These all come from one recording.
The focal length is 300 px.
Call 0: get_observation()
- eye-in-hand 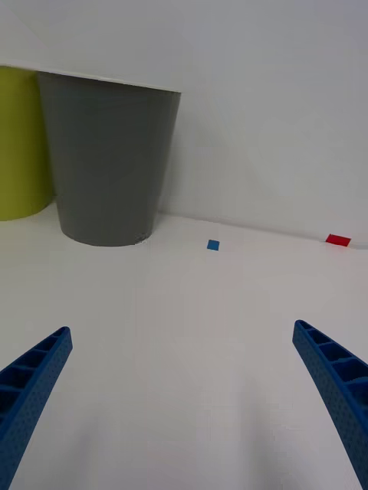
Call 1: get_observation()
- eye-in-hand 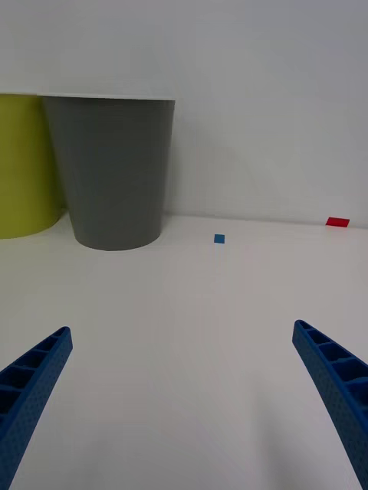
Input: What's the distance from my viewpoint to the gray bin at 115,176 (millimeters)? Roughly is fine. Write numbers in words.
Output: Four hundred thirty millimetres.
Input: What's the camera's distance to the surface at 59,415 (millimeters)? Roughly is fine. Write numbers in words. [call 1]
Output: Two hundred thirty-seven millimetres.
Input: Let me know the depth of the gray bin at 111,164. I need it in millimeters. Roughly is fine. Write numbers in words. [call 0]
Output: Three hundred ninety-five millimetres.
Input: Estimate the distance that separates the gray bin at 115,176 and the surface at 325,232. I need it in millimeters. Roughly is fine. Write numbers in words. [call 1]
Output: Four hundred twenty-seven millimetres.
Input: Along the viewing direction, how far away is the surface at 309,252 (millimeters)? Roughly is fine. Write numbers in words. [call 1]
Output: Five hundred nineteen millimetres.
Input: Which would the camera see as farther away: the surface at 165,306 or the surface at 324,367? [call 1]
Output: The surface at 165,306.
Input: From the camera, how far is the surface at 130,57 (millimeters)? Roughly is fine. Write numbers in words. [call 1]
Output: Five hundred twenty millimetres.
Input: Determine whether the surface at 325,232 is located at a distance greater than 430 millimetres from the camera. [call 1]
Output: Yep.
